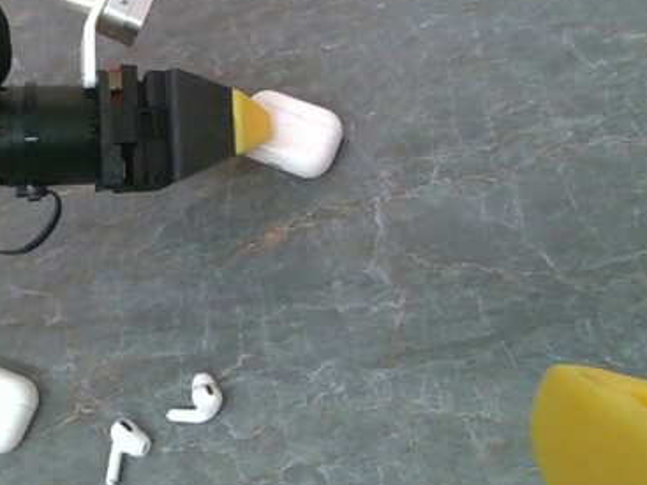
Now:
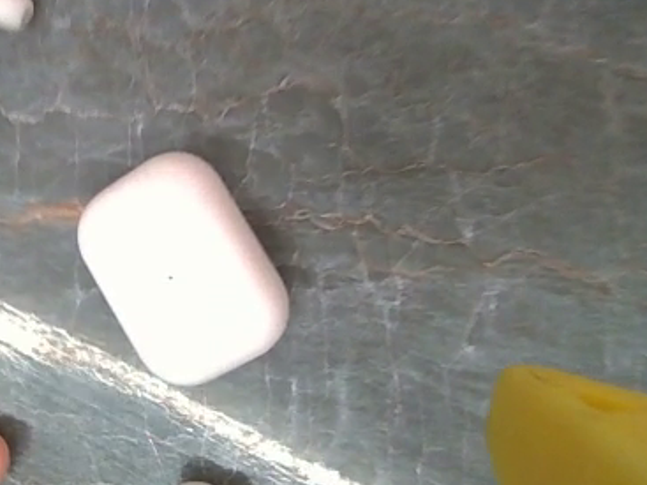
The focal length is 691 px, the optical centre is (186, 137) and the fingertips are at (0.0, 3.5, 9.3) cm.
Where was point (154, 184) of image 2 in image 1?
out of view
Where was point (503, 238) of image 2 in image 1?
out of view
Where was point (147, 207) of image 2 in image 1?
out of view
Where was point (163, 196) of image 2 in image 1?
out of view
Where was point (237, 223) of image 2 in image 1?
out of view
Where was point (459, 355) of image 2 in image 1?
out of view
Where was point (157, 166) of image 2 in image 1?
out of view
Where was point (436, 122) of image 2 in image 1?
[379, 471]
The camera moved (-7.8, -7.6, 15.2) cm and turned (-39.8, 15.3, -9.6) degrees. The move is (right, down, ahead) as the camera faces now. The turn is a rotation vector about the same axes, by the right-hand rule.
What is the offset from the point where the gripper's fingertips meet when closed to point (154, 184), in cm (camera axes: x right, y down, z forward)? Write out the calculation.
Same point in image 1: out of view, so can't triangulate
Depth ≈ 18.3 cm
Right of the camera = (x − centre x) × depth / focal length = (154 − 186) × 18.3 / 691 = -0.8 cm
Down from the camera = (y − centre y) × depth / focal length = (184 − 137) × 18.3 / 691 = 1.2 cm
From the fingertips = (right, down, depth) − fingertips = (-0.8, 1.2, 18.3) − (0.0, 3.5, 9.3) = (-0.8, -2.3, 9.0) cm
Between the fingers? no
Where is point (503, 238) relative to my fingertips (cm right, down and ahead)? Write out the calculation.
Same point in image 1: out of view, so can't triangulate
Depth ≈ 18.3 cm
Right of the camera = (x − centre x) × depth / focal length = (503 − 186) × 18.3 / 691 = 8.4 cm
Down from the camera = (y − centre y) × depth / focal length = (238 − 137) × 18.3 / 691 = 2.7 cm
From the fingertips = (right, down, depth) − fingertips = (8.4, 2.7, 18.3) − (0.0, 3.5, 9.3) = (8.4, -0.8, 9.0) cm
Between the fingers? no
